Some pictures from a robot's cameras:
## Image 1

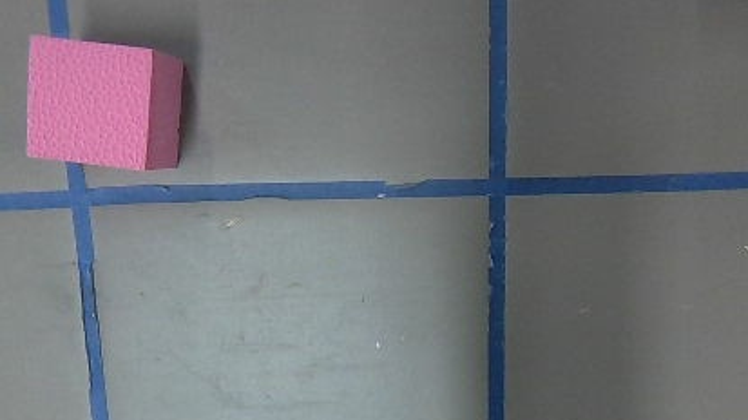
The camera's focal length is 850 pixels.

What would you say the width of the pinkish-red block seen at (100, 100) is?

8.0 centimeters

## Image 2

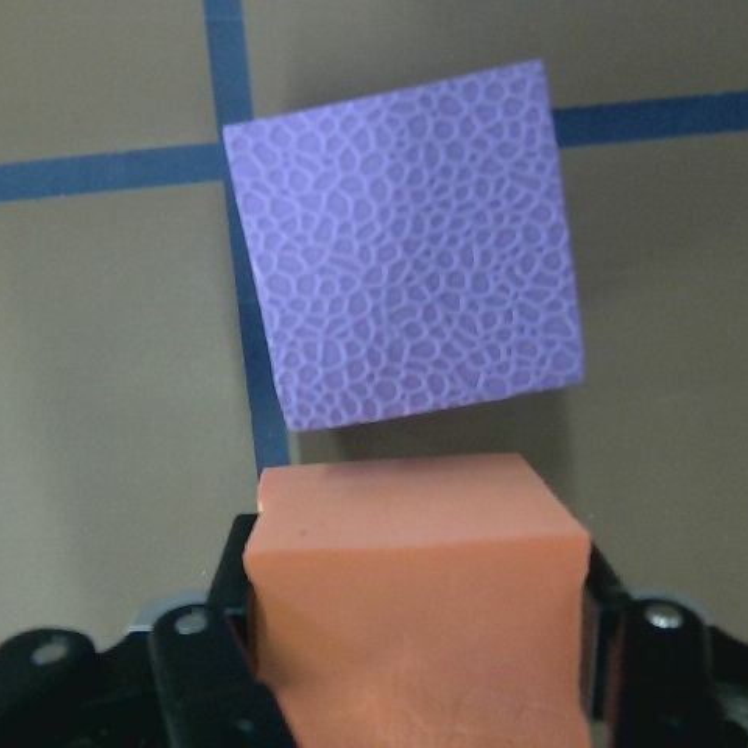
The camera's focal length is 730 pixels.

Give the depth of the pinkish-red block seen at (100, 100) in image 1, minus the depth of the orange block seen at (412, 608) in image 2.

29.0 centimeters

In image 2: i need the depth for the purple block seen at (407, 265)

13.6 centimeters

